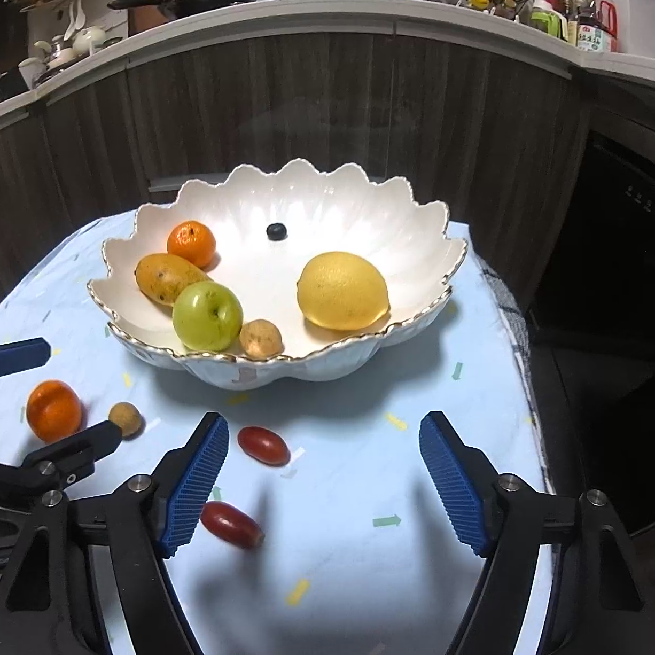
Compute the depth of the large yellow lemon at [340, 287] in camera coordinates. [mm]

The camera is 201 mm from the large yellow lemon at [340, 287].

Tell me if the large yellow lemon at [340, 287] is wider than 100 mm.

no

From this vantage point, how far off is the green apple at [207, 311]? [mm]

About 194 mm from the camera.

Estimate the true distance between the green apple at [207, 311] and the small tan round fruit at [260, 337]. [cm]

Around 3.8 cm.

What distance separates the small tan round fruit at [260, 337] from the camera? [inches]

The depth is 8.1 in.

